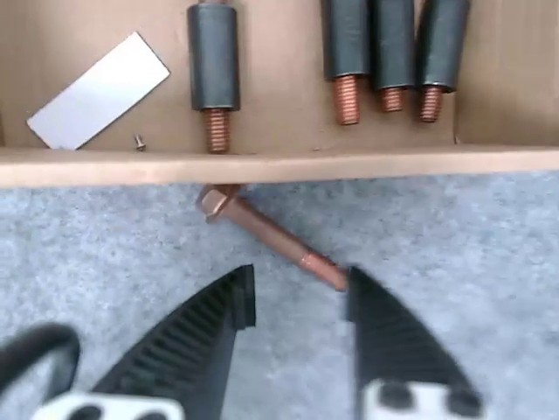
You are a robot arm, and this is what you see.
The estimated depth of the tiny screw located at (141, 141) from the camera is 5.8 inches.
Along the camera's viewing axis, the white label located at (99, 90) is 5.6 inches out.
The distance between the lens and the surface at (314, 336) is 7.1 inches.
